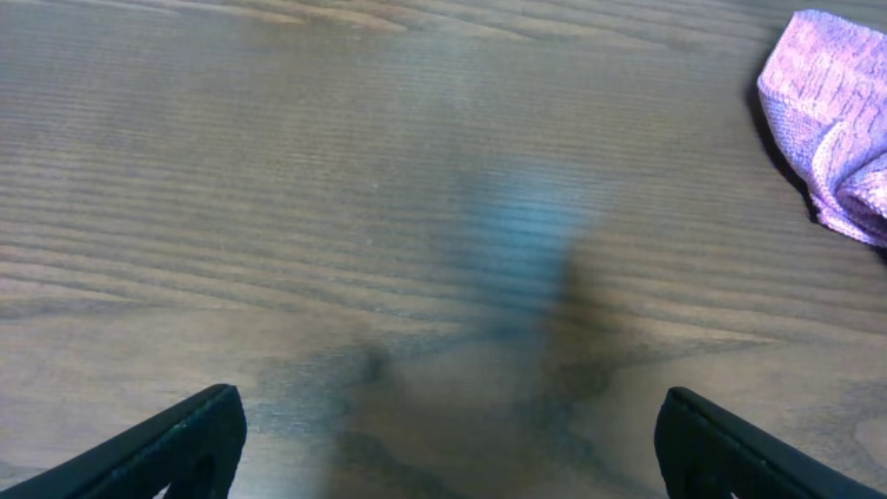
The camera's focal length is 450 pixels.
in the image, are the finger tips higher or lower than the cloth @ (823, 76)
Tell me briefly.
The finger tips are lower in the image.
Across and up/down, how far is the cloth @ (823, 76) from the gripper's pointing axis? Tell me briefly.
It's 215 millimeters right and 49 millimeters up.
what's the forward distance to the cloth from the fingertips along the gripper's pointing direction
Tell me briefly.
I'd say 201 millimeters.
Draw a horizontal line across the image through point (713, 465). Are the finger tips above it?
Yes.
